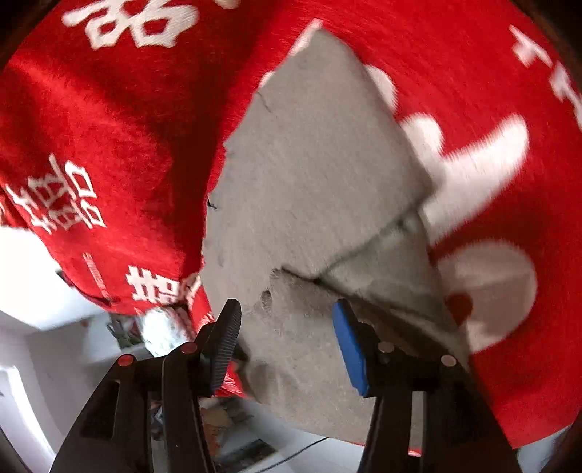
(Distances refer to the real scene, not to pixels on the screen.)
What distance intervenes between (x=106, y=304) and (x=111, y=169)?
835mm

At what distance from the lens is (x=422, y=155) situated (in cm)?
9.1

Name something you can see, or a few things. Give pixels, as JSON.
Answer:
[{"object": "red blanket", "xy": [109, 109]}, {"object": "white floor", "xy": [36, 285]}]

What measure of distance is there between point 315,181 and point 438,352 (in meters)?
0.130

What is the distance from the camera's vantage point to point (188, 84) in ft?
0.619

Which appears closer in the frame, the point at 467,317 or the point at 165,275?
the point at 467,317

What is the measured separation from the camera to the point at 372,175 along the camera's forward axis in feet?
0.362

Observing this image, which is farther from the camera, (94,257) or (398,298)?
(94,257)

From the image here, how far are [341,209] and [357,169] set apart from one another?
0.027 m

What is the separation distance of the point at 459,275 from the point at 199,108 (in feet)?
0.996

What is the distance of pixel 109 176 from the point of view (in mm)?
266

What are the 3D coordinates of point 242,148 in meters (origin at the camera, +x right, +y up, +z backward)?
(-0.051, 0.117, -0.244)

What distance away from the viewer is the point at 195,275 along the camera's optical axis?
69.8 centimetres

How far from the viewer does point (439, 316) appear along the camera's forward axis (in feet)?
0.293

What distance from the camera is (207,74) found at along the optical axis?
0.187 m

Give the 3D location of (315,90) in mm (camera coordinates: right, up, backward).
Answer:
(21, 112, -131)

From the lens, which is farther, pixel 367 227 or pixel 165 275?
pixel 165 275

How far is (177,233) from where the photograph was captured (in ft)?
1.462
